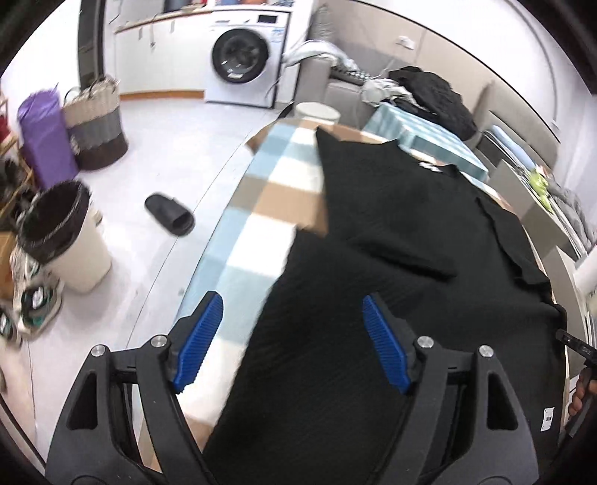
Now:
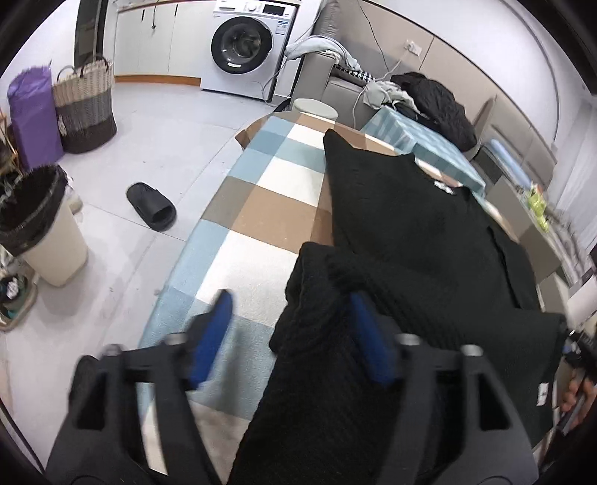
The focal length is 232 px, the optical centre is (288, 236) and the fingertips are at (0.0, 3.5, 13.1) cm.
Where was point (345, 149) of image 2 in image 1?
[333, 141]
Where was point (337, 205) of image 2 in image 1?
[329, 191]
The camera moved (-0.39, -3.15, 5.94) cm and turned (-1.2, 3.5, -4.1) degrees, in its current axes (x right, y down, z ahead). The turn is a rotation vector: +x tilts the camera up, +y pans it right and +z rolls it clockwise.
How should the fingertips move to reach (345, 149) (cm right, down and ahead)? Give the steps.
In image 1: (333, 141)
Lens distortion: too large to triangulate
Depth ≈ 32.0 cm
Right of the camera ≈ 8.5 cm
Down from the camera ≈ -13.0 cm
Offset = (right, down, depth) - fingertips = (8.5, -13.0, 32.0) - (0.0, 3.5, 13.1) = (8.5, -16.5, 18.9) cm
Is that point where the fingertips would close? no
